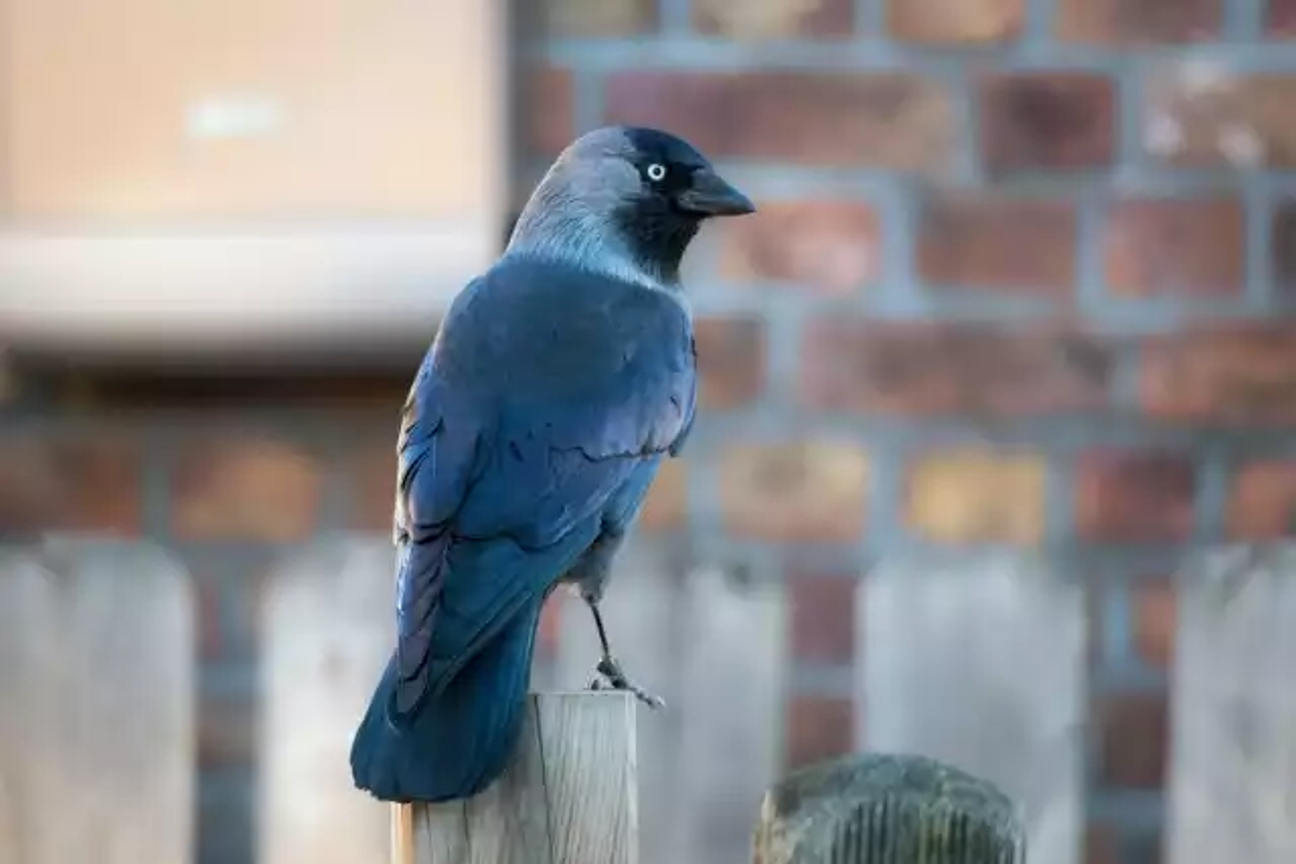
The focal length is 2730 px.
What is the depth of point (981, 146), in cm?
157.3
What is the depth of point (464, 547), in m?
1.190
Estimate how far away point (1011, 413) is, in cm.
156.3
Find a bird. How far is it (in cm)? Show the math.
Position in the image: (533, 448)
Opposite edges: (406, 800), (655, 132)
Size in pixels = sqrt((655 - 406)**2 + (800 - 132)**2) = 713 px
Actual size ~ 33.5 cm
Depth = focal length * actual size / size in pixels = 2730 * 33.5 / 713 = 128.3 cm
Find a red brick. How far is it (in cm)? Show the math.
Position in the image: (796, 116)
Opposite edges: (606, 96), (954, 128)
Size in pixels = sqrt((954 - 606)**2 + (128 - 96)**2) = 349 px
Actual size ~ 20.2 cm
Depth = focal length * actual size / size in pixels = 2730 * 20.2 / 349 = 158.0 cm
